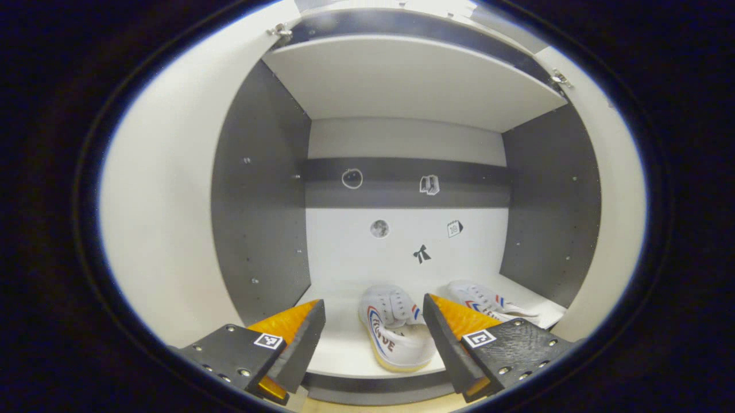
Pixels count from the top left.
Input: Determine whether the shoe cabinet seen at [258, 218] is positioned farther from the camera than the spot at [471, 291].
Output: no
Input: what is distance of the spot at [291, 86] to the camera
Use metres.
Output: The spot at [291, 86] appears at a camera distance of 0.219 m.
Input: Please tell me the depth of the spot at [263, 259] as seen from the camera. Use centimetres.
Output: The distance between the lens and the spot at [263, 259] is 22.7 cm.
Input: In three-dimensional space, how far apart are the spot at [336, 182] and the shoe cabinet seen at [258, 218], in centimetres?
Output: The Euclidean distance from the spot at [336, 182] to the shoe cabinet seen at [258, 218] measures 20.4 cm.
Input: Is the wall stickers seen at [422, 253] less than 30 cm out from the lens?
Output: no
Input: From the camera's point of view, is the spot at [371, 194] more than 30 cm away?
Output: yes
